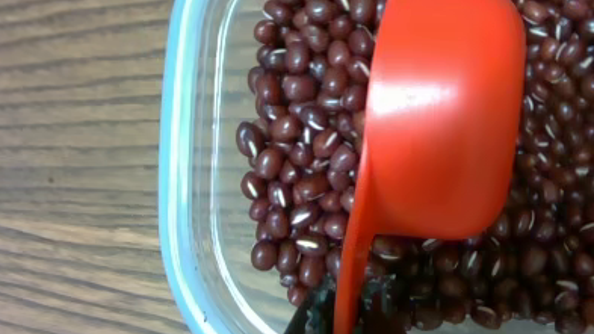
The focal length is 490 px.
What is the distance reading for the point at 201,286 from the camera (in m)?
0.106

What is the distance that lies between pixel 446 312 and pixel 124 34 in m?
0.159

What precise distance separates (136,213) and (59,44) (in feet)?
0.256

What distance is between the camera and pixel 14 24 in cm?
21.8

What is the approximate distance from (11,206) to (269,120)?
14.2cm

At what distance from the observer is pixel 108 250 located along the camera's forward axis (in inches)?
7.92

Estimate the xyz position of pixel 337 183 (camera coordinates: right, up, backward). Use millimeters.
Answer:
(10, -4, -119)

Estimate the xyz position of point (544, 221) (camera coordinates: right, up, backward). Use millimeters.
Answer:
(60, -13, -113)

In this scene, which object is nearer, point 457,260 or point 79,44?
point 457,260

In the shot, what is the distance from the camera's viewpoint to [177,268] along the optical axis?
4.16 inches

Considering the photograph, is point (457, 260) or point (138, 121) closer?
point (457, 260)

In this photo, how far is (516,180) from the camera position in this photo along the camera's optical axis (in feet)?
0.382

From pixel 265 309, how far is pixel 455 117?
115mm

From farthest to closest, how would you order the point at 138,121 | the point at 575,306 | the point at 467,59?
the point at 138,121 → the point at 575,306 → the point at 467,59

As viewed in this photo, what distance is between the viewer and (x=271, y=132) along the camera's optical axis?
0.128 metres

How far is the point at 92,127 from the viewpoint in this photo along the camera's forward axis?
0.670ft

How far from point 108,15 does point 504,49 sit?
16.6 centimetres

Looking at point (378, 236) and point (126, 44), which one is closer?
point (378, 236)

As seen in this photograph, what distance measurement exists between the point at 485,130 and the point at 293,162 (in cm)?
5.1

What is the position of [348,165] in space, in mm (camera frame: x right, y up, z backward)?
(13, 0, -117)

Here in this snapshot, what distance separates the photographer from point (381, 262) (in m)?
0.119

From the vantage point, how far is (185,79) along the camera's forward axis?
0.106 m

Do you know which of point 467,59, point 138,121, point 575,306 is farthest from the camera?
point 138,121
